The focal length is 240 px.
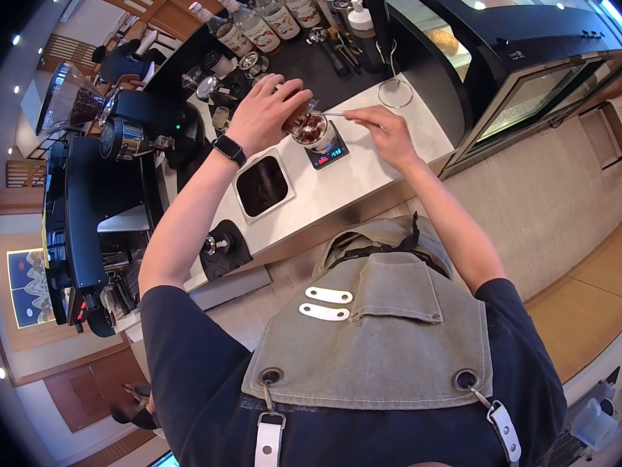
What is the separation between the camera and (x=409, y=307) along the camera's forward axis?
25.4cm

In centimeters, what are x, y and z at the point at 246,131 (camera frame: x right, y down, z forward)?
(-10.1, -15.5, 33.5)

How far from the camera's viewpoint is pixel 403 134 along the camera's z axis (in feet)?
1.143

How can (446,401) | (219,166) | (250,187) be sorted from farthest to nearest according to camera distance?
(250,187) > (219,166) > (446,401)

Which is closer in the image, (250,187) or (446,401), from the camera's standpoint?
(446,401)

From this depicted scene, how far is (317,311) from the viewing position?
293mm

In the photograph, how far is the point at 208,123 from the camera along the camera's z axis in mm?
727

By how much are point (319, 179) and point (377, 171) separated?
0.479ft

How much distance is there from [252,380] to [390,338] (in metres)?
0.149

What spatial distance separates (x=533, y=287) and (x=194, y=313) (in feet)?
5.848

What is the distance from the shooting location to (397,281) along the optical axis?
1.032 ft

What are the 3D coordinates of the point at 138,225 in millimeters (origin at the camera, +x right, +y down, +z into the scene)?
(-550, -26, 616)

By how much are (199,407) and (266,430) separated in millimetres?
68

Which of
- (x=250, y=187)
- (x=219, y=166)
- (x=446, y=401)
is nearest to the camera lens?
(x=446, y=401)

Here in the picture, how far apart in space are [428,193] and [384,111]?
159 millimetres

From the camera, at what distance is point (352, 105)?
1.791 feet

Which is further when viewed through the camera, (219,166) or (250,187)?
(250,187)

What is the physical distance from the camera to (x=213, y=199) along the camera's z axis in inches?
13.26

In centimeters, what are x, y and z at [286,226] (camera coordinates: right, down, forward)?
(-6.3, -1.8, 62.4)

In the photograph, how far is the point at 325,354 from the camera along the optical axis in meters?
0.224

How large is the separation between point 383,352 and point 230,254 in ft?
1.896

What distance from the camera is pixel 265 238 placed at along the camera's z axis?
25.38 inches
